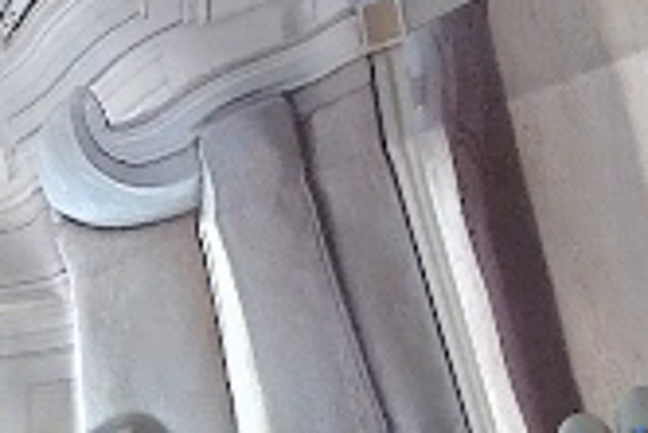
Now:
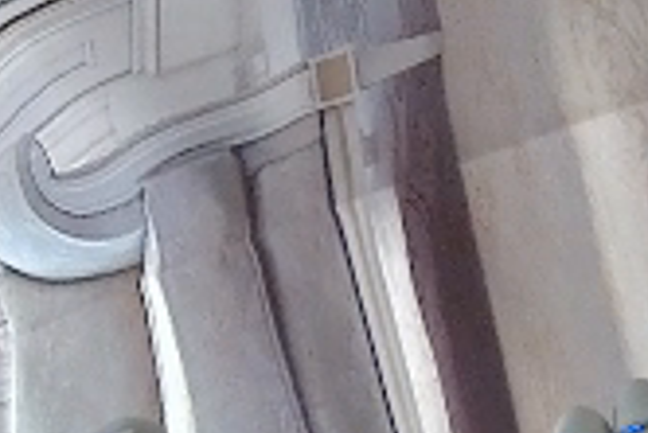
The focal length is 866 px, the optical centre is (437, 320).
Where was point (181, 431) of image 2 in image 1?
[241, 368]
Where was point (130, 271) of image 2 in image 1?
[187, 216]
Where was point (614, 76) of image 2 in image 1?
out of view
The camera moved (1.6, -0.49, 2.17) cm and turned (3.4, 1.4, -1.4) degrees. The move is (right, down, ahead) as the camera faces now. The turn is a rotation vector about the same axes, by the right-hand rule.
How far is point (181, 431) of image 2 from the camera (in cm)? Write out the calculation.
In image 1: (241, 368)
Lens distortion: small, but non-square pixels can throw off triangulation
Estimated depth ≈ 51.6 cm
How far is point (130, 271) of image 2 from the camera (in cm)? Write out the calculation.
In image 1: (187, 216)
Lens distortion: small, but non-square pixels can throw off triangulation
Estimated depth ≈ 53.0 cm
